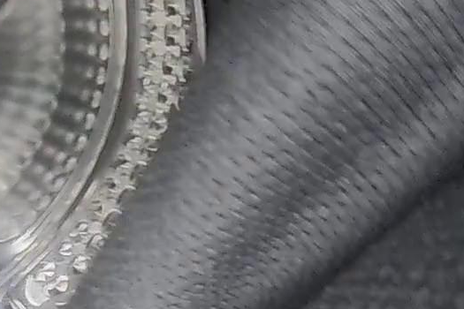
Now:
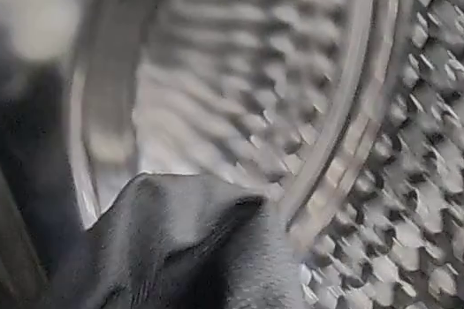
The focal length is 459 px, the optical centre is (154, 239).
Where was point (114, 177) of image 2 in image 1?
out of view
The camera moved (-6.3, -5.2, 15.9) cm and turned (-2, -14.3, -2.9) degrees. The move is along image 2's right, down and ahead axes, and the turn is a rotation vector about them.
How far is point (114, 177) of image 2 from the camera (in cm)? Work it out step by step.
Same point in image 1: out of view, so can't triangulate
Estimated depth ≈ 24.0 cm
